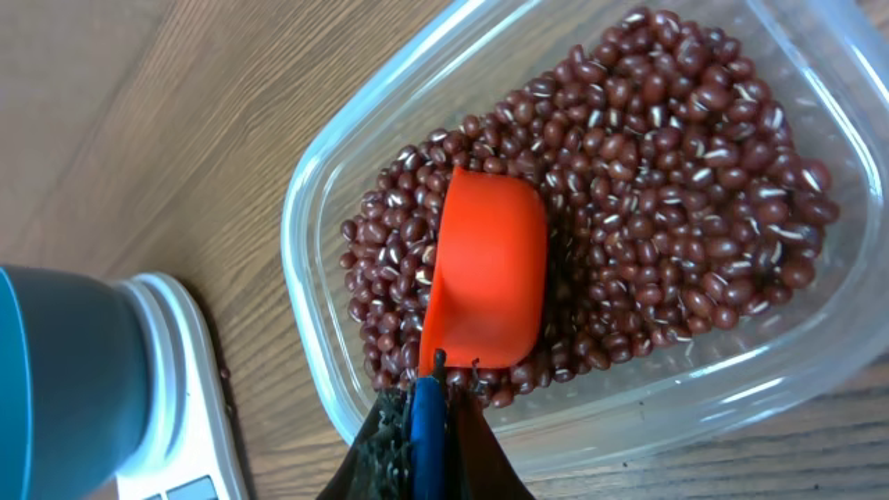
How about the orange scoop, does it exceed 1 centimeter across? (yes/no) yes
